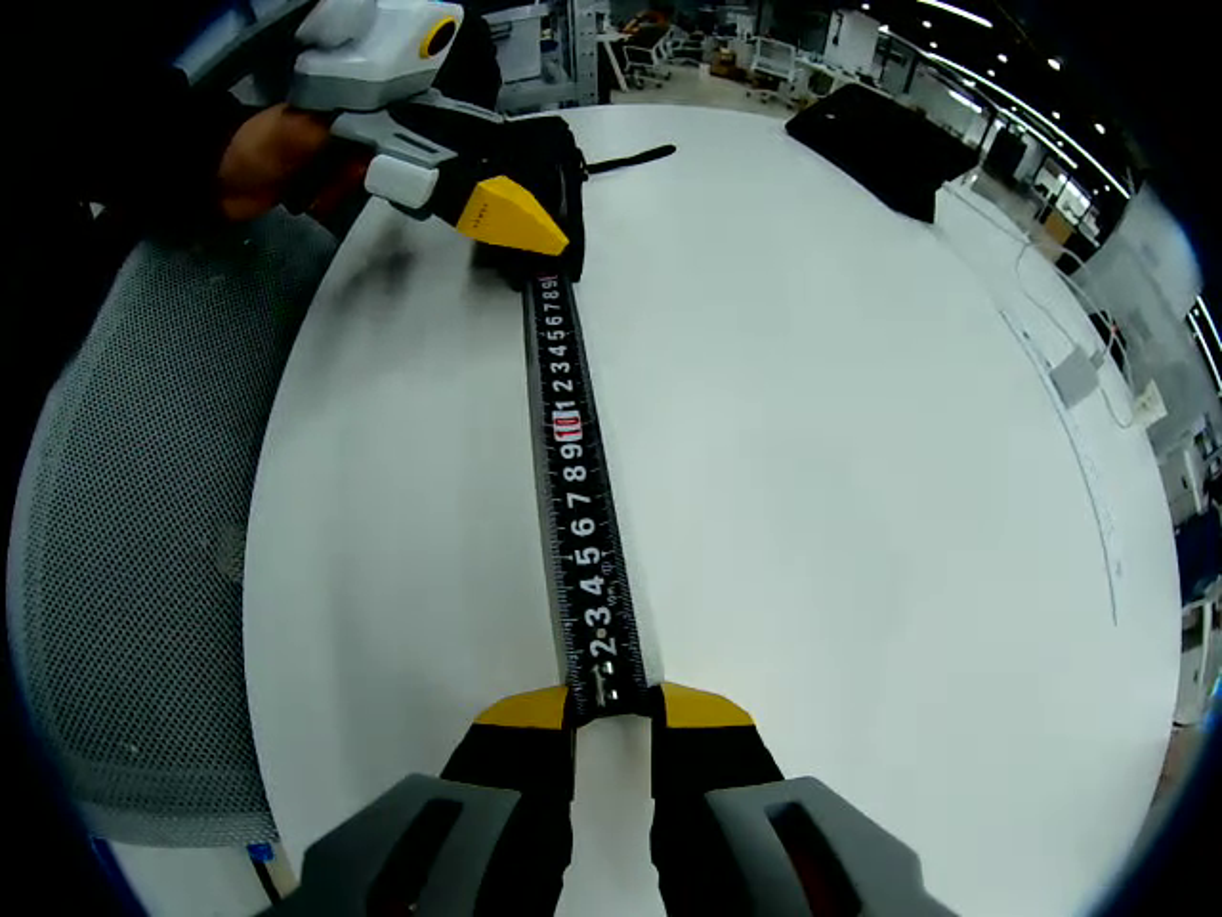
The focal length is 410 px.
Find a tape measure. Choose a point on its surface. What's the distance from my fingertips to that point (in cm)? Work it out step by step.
Where the fingertips would meet: at (627, 669), depth ≈ 12.5 cm
Tape measure: at (587, 574), depth ≈ 11.9 cm
Ahead = object depth − fingertip depth = 11.9 − 12.5 = -0.6 cm
Right of the fingertips ≈ -1.3 cm
Down from the fingertips ≈ -3.5 cm
Total distance = √(ahead² + right² + down²) = √((-0.6)² + (-1.3)² + (-3.5)²) = 3.8 cm
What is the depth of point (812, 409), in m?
0.17
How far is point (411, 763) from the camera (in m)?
0.11
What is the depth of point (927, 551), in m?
0.14
